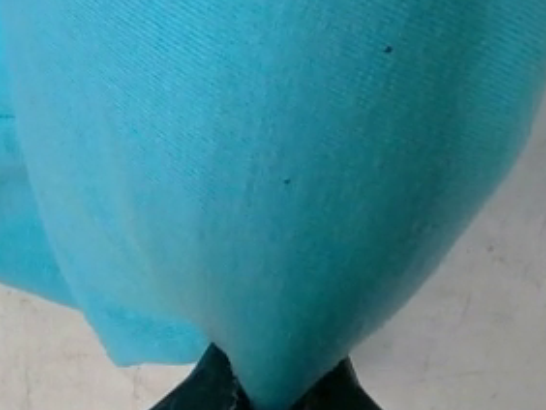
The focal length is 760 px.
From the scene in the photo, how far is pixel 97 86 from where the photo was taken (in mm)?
100

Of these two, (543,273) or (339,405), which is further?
(543,273)

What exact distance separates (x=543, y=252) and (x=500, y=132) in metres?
0.07

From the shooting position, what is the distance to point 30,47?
0.11m

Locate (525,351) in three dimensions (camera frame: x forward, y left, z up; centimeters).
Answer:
(17.2, -5.9, -3.4)

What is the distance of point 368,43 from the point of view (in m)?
0.09

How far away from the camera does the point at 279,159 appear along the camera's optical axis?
91mm

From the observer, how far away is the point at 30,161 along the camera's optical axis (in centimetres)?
12.6

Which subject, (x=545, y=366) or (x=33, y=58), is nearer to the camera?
(x=33, y=58)

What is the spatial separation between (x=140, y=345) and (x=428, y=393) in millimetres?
72

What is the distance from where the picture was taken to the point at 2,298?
20.0 cm

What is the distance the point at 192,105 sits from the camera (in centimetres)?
9.3

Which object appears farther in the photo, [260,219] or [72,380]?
[72,380]

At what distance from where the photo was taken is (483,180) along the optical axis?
101 mm

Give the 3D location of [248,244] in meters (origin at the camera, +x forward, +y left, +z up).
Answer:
(0.096, 0.003, -0.005)

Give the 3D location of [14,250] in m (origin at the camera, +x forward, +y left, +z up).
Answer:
(0.174, 0.058, -0.010)

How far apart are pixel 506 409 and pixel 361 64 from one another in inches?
4.87

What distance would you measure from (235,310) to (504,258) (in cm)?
8.3

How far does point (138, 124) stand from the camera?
0.321ft

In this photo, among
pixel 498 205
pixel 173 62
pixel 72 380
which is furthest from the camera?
pixel 72 380

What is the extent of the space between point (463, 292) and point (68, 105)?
10.0 centimetres

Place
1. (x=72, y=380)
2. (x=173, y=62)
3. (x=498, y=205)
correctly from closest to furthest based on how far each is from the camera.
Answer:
1. (x=173, y=62)
2. (x=498, y=205)
3. (x=72, y=380)
